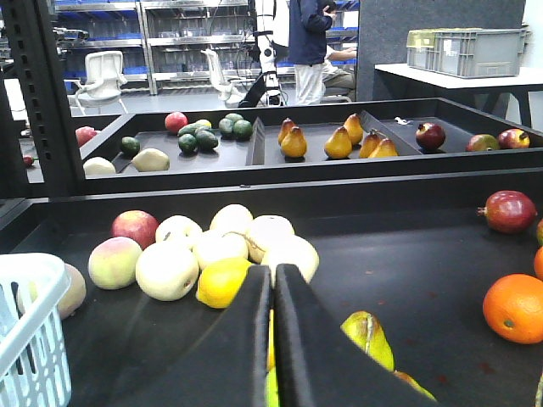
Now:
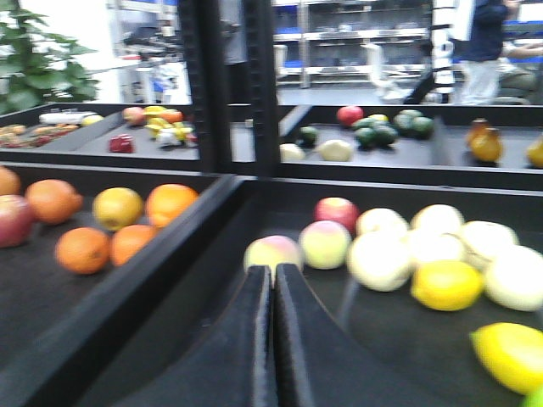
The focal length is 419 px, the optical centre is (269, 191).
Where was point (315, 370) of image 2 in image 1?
on the gripper
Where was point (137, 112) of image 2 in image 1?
out of view
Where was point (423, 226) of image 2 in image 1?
[215, 228]
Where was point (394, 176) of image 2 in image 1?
[201, 181]
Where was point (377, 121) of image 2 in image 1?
[200, 127]
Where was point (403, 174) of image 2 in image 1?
[209, 178]
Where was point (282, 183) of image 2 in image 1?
[78, 202]
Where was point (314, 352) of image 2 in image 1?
on the gripper
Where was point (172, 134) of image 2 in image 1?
out of view
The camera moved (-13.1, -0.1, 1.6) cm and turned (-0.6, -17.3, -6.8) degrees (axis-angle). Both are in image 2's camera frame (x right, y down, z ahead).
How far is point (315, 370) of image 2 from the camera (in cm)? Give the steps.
In image 1: it moves with the camera, so can't triangulate
Estimated depth ≈ 6.8 cm
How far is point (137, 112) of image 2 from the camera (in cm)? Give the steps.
In image 1: out of view, so can't triangulate
Estimated depth ≈ 169.1 cm
